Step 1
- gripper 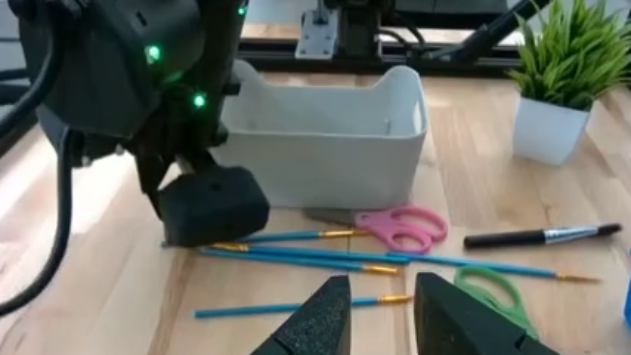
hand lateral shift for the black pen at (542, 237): 15.8 cm right.
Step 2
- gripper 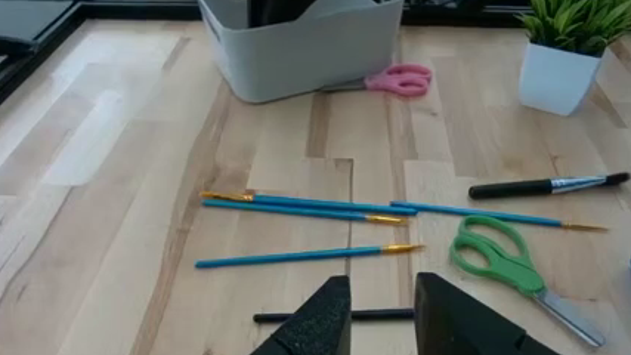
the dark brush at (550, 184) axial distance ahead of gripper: 27.8 cm.
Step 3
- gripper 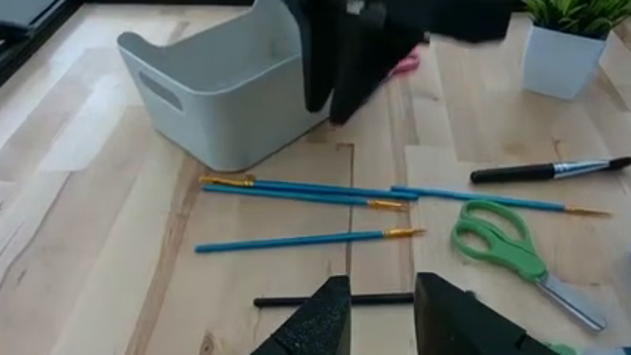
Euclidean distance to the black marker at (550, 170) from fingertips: 32.4 cm.
